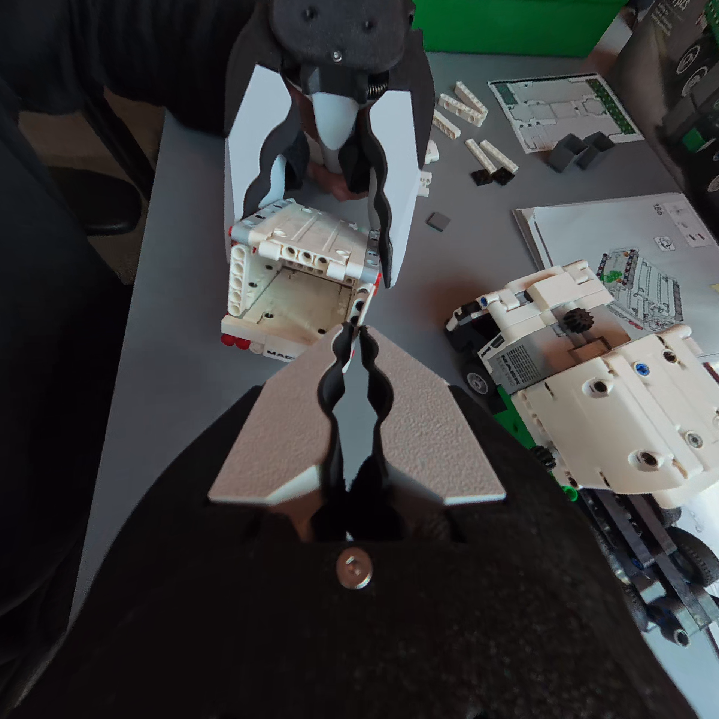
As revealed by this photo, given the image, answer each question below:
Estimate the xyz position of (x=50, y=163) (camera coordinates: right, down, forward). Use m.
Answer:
(-1.240, -0.788, 1.210)

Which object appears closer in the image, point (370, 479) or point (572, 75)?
point (370, 479)

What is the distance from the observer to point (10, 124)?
228mm

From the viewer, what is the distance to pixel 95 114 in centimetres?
45.5

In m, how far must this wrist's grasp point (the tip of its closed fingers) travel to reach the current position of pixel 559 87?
0.438

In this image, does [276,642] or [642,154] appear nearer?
[276,642]

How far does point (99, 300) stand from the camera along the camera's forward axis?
293mm

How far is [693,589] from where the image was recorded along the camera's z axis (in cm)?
16.0

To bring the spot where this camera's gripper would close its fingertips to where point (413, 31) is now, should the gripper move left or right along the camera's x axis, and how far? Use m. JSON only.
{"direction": "right", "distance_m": 0.030}

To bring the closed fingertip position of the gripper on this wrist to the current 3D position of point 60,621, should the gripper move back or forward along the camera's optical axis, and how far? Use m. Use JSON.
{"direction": "forward", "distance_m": 0.101}

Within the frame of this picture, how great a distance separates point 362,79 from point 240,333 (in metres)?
0.151

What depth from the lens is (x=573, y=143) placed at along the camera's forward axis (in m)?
0.304

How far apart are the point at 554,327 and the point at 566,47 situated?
0.440m

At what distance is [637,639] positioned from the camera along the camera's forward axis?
0.148 feet

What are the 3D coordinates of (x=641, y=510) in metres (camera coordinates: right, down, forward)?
(0.161, 0.086, 0.172)

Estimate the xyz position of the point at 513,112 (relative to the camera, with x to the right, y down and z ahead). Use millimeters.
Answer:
(172, -275, 336)

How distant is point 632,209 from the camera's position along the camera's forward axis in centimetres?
29.1

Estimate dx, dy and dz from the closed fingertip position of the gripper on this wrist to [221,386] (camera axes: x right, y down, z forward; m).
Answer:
(-0.099, 0.035, 0.065)

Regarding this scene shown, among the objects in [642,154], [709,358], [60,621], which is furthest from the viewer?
[642,154]

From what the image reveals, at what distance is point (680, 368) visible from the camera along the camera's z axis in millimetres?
133

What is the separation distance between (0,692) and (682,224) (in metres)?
0.701

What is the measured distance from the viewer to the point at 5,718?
9.34 inches

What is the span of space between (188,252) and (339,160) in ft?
0.486

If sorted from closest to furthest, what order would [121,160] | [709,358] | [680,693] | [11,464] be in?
[680,693]
[11,464]
[709,358]
[121,160]

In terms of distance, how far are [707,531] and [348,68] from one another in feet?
1.169

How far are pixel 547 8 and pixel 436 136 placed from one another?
0.196 meters
